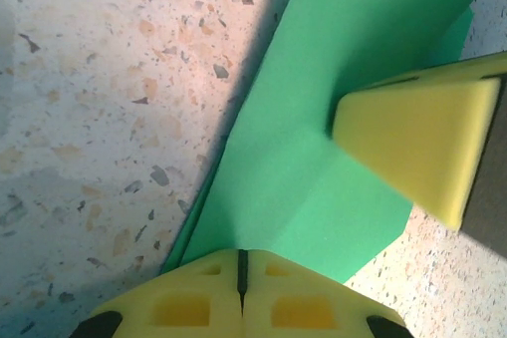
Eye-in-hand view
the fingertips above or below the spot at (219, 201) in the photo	Below
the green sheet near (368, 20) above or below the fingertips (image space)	Above
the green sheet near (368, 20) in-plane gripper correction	Right by 3.5 centimeters; up by 5.0 centimeters
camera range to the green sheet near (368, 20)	11.1 centimeters
